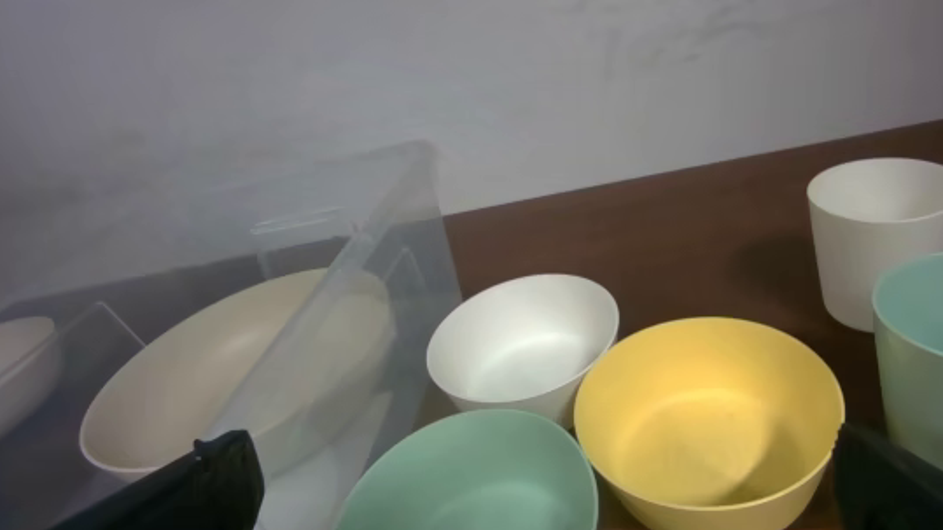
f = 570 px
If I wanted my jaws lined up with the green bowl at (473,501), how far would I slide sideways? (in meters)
Looks like 0.032 m left.
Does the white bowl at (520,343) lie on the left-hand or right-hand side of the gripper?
Confirmed: left.
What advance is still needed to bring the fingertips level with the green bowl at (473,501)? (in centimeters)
14.4 cm from the fingertips.
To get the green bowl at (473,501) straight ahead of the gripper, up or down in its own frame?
In the gripper frame, pointing straight at the green bowl at (473,501) requires the gripper to move down.
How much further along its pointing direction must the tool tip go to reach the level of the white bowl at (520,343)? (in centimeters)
26.8 cm in the pointing direction.
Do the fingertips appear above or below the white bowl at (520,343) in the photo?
In the photo, the fingertips are below the white bowl at (520,343).
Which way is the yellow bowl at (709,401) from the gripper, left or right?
Confirmed: right.
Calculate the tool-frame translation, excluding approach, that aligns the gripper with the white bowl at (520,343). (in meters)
The gripper should go 0.010 m left and 0.154 m down.
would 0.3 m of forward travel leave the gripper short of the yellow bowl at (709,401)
no
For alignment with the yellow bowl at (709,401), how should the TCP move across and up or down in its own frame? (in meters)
Go 0.098 m right and 0.136 m down.
